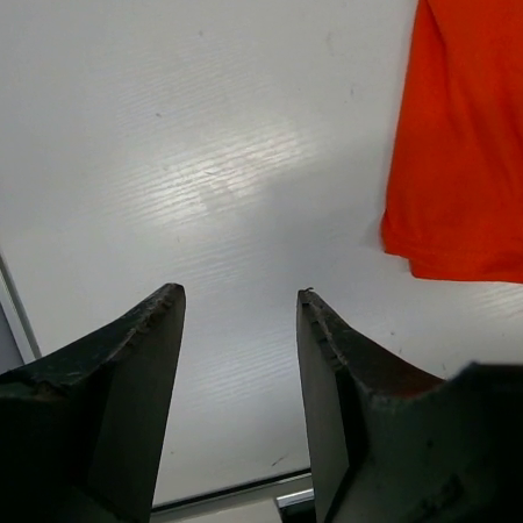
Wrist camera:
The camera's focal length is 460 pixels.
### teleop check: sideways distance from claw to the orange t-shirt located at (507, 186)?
right: 184 mm

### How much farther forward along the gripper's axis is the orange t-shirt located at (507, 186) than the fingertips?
158 mm

